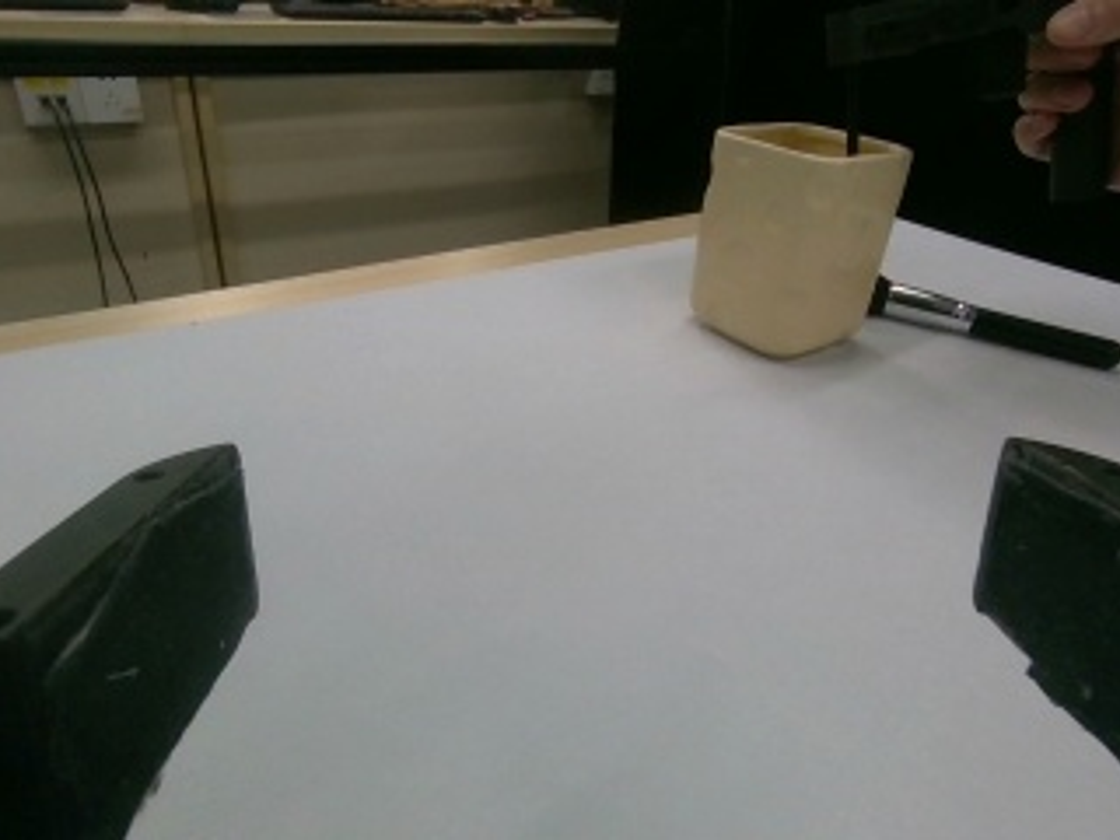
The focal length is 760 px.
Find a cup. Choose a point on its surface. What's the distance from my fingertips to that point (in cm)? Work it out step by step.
Where the fingertips would meet: at (609, 464), depth ~ 11.2 cm
Cup: at (799, 201), depth ~ 36.5 cm
Forward = object depth - fingertip depth = 36.5 - 11.2 = 25.3 cm
Right of the fingertips ~ 11.6 cm
Down from the fingertips ~ -11.2 cm
Distance = sqrt(forward**2 + right**2 + down**2) = sqrt(25.3**2 + 11.6**2 + (-11.2)**2) = 30.0 cm
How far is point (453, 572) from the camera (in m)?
0.256
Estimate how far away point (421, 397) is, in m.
0.357
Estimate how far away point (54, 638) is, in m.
0.058
